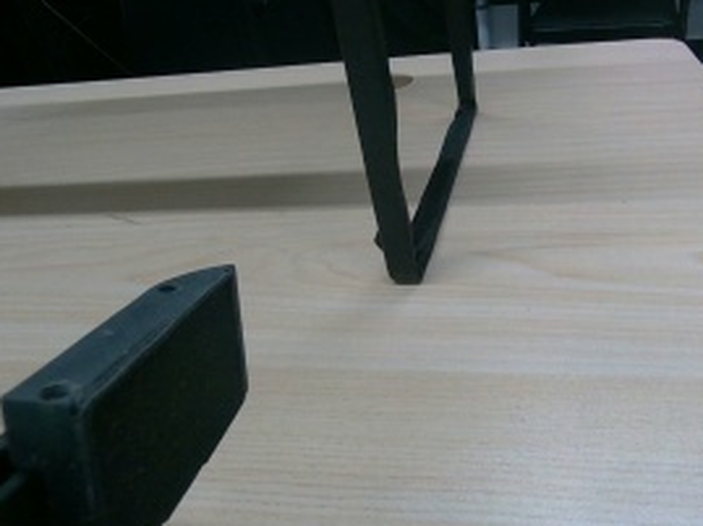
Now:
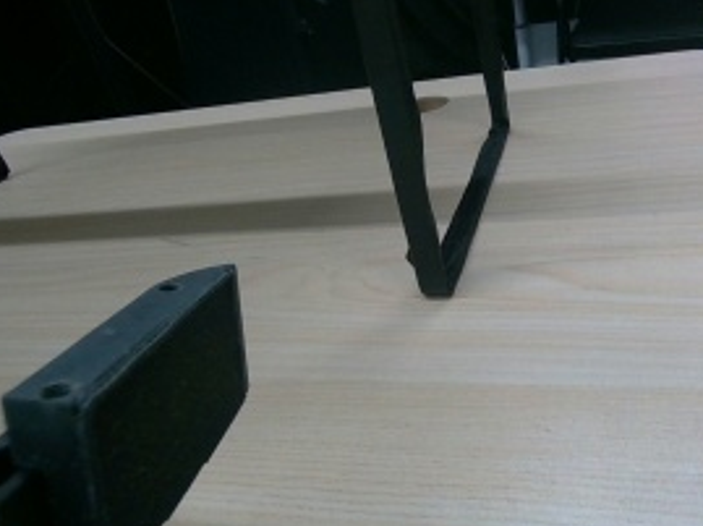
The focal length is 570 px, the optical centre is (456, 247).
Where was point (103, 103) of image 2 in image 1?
[37, 68]
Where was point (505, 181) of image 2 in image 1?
[474, 164]
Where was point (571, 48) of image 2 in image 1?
[531, 31]
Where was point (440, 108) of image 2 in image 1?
[404, 87]
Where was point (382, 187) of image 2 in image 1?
[346, 166]
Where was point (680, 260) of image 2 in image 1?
[650, 248]
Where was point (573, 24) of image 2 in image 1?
[534, 8]
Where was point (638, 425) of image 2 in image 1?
[614, 414]
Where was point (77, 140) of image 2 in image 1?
[9, 106]
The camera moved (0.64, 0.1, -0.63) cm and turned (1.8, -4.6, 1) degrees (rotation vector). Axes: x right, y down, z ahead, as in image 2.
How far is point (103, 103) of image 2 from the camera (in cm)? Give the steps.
Match in image 1: (37, 68)
Lens distortion: small
Without the rotation = (37, 68) rotated by (-1.8, 4.6, -1) degrees = (104, 103)
Parallax in x = 104 - 103 = 1 px, too small to triangulate
Estimated depth ≈ 158.1 cm
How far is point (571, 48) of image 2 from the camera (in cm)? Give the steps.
Match in image 1: (531, 31)
Lens distortion: small
Without the rotation = (531, 31) rotated by (-1.8, 4.6, -1) degrees = (573, 47)
Parallax in x = 573 - 571 = 2 px, too small to triangulate
Estimated depth ≈ 156.5 cm
